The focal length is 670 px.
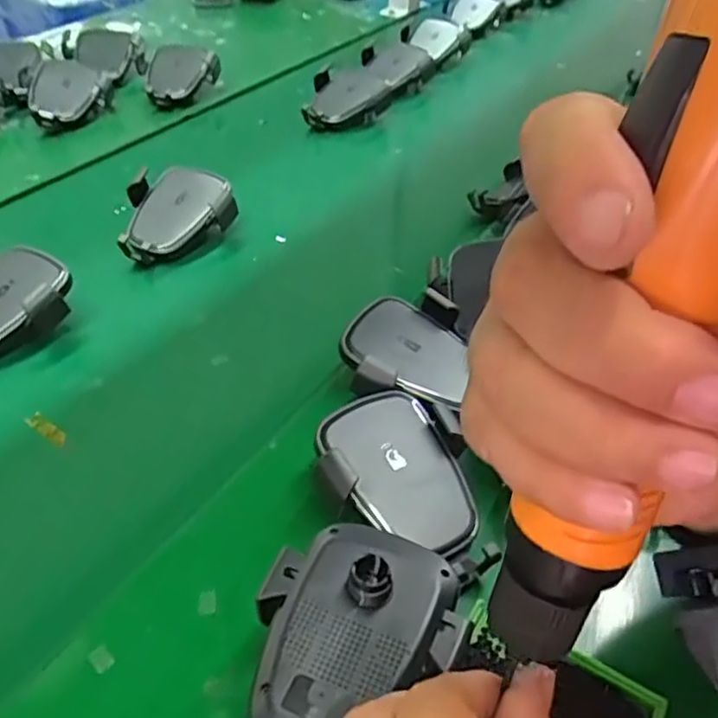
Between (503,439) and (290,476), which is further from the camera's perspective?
(290,476)

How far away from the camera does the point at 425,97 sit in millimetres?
851

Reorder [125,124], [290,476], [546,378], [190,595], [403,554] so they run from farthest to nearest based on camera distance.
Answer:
1. [125,124]
2. [290,476]
3. [190,595]
4. [403,554]
5. [546,378]

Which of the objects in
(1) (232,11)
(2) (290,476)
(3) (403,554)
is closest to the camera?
(3) (403,554)

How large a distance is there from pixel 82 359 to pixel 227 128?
1.283ft

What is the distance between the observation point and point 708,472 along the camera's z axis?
0.139m

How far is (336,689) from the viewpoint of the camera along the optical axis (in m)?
0.256

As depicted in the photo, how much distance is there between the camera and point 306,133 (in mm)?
757

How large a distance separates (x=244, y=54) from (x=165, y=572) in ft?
3.108

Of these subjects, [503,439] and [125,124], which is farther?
[125,124]

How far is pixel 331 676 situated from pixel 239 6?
0.999 metres

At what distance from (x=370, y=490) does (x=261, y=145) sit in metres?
0.536

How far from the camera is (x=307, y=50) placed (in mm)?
1025

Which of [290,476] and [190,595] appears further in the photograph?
[290,476]

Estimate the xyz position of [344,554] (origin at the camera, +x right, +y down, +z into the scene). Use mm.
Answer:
(-6, 88, 302)

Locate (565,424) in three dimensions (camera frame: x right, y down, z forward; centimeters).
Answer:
(4.5, 1.4, 14.7)

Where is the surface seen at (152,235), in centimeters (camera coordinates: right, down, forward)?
(-17.7, -10.6, 57.8)

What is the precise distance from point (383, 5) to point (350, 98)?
0.383 m

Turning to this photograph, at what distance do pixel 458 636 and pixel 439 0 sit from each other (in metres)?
0.988

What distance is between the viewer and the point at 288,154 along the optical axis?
77.9cm

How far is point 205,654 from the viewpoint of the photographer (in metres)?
0.329

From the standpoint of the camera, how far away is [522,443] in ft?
0.514

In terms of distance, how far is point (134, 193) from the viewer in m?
0.597
